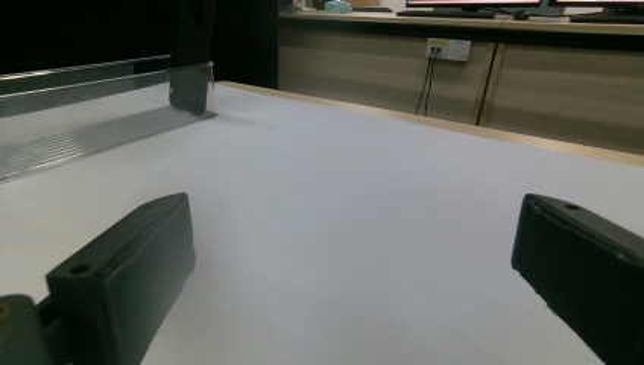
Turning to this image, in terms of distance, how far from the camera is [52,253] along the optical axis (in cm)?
22.1

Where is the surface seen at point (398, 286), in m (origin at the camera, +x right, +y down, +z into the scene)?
(0.047, 0.062, 0.196)

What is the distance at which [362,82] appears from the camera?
167.4cm

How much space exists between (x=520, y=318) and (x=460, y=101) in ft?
4.796

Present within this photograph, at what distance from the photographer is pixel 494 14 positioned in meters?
1.507

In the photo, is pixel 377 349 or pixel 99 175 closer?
pixel 377 349

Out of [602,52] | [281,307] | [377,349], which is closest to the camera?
[377,349]

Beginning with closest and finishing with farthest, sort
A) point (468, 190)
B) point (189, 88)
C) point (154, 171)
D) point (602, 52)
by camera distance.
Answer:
point (468, 190)
point (154, 171)
point (189, 88)
point (602, 52)

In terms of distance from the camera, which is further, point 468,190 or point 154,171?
point 154,171

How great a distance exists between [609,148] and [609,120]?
4.38 inches

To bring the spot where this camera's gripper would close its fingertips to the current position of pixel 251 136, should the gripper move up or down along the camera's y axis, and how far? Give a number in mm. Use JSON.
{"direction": "up", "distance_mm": 66}

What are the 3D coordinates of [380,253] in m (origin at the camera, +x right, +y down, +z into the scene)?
(0.040, 0.047, 0.221)

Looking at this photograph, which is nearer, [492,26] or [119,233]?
[119,233]

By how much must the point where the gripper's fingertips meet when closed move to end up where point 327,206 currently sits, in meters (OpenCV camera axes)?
(-0.003, 0.011, 0.159)

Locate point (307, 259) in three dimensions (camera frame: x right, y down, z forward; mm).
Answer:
(-8, 50, 217)

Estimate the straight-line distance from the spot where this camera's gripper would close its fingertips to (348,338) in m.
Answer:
0.089

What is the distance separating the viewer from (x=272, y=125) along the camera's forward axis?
0.439 m

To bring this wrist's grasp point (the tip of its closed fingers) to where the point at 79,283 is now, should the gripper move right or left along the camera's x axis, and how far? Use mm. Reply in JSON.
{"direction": "left", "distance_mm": 49}

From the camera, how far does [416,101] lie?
5.148ft

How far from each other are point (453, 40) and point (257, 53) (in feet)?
2.736

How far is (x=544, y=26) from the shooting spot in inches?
44.76

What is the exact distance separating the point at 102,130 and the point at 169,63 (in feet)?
0.571

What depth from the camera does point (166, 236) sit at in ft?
0.249

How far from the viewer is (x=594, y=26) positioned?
3.552 feet

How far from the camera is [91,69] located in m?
0.412

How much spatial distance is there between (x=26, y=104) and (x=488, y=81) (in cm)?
151.0

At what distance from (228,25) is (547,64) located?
4.054 feet
